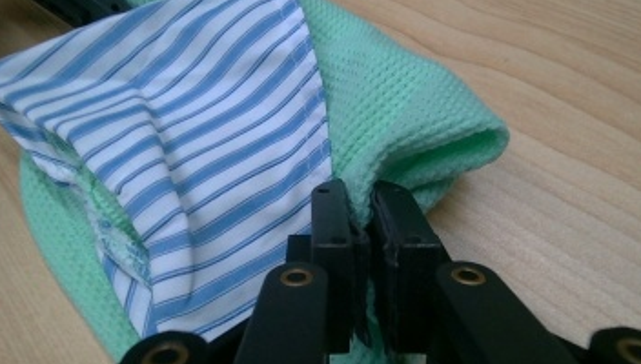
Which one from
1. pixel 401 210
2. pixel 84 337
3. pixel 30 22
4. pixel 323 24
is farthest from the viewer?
pixel 30 22

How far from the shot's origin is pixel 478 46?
5.67 inches

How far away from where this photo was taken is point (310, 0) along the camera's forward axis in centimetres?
13.7

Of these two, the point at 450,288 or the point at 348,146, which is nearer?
the point at 450,288

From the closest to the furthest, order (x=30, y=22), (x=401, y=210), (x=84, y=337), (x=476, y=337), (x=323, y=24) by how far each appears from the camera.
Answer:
(x=476, y=337), (x=401, y=210), (x=84, y=337), (x=323, y=24), (x=30, y=22)

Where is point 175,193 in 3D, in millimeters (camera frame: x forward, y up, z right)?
(96, -3, -35)

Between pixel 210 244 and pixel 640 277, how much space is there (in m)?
0.111

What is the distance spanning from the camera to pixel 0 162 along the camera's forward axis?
152mm

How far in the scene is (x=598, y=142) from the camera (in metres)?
0.120

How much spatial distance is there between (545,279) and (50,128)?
0.444ft

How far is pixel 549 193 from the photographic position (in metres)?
0.115

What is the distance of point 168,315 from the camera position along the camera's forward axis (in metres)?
0.088

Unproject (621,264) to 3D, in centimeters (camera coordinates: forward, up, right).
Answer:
(10.4, -2.2, 8.0)

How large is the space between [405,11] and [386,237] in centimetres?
11.4

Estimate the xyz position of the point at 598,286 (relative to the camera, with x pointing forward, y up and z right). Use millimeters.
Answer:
(103, -28, 73)

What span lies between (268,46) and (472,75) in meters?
0.071

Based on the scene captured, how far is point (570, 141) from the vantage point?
0.401 feet

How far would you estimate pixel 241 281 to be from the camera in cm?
9.3

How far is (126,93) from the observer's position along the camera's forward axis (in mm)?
121

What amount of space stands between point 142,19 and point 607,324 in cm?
15.8

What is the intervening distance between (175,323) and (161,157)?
1.59 inches

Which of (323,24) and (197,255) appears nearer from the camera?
(197,255)

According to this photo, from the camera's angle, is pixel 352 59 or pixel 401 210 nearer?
pixel 401 210
